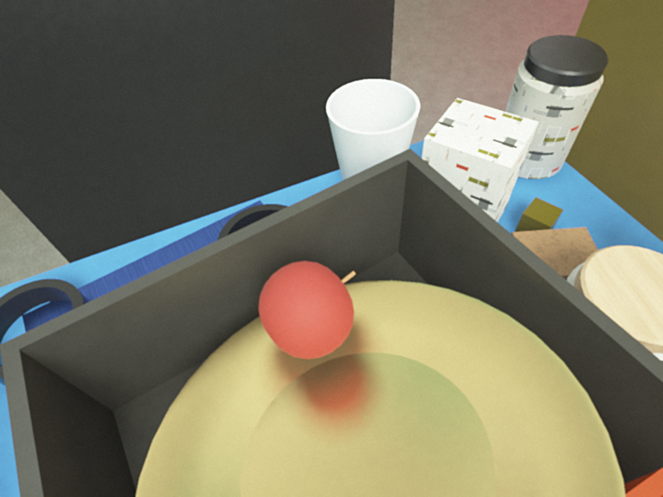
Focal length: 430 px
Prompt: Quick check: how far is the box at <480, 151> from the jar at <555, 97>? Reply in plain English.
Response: Best guess: 4.3 in.

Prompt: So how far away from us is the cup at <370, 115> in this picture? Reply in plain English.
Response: Roughly 17.7 in.

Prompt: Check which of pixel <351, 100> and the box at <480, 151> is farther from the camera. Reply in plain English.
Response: Pixel <351, 100>, it's more distant.

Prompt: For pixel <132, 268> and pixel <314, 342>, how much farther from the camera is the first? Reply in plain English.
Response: Around 7.1 in deeper.

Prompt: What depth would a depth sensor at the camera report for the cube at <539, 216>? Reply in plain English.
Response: It's roughly 15.9 in from the lens.

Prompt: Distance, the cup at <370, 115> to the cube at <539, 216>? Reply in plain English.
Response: ~7.7 in

